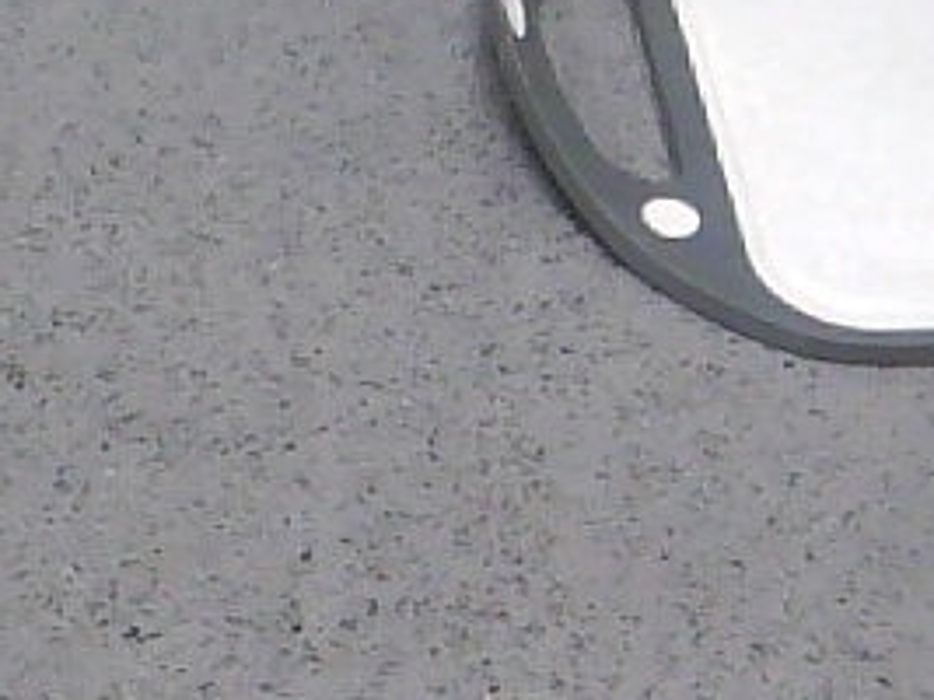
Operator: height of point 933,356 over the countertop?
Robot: about 0.0 cm
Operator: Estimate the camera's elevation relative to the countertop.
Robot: about 28.4 cm
